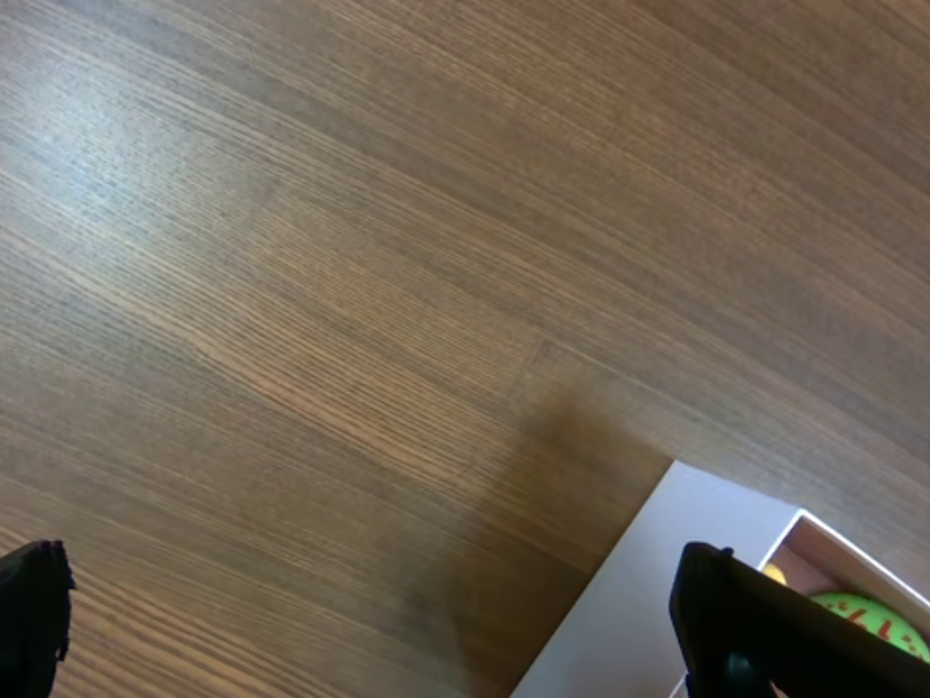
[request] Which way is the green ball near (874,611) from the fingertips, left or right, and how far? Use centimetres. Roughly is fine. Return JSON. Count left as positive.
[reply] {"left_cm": -26}
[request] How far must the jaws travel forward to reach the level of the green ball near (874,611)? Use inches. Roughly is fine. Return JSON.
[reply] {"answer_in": 6}
